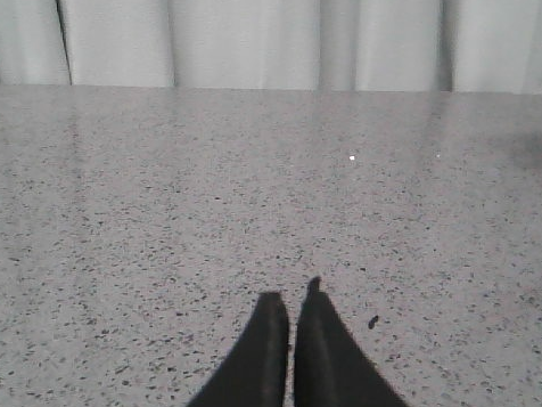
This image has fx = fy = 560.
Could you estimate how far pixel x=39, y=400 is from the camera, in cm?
Around 21.7 cm

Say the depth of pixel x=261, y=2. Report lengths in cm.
Around 56.1 cm

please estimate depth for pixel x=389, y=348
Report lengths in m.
Around 0.243 m

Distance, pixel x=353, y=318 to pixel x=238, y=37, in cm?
Around 40.8 cm

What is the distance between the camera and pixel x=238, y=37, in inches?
Around 23.2 in

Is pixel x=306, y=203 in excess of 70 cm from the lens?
No

